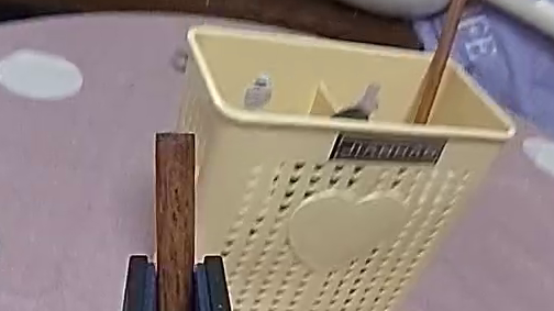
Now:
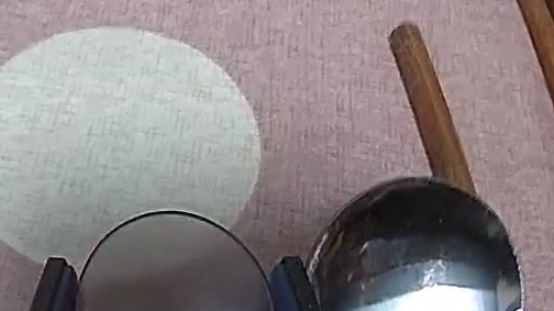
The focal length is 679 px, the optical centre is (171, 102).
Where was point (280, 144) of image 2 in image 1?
out of view
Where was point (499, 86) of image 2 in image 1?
out of view
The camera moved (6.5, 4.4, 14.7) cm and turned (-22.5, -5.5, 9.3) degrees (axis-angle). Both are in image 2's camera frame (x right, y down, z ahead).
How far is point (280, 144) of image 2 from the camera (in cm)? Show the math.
In image 1: out of view, so can't triangulate
Estimated depth ≈ 15.6 cm
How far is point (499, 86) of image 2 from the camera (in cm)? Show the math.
In image 1: out of view, so can't triangulate
Estimated depth ≈ 16.6 cm
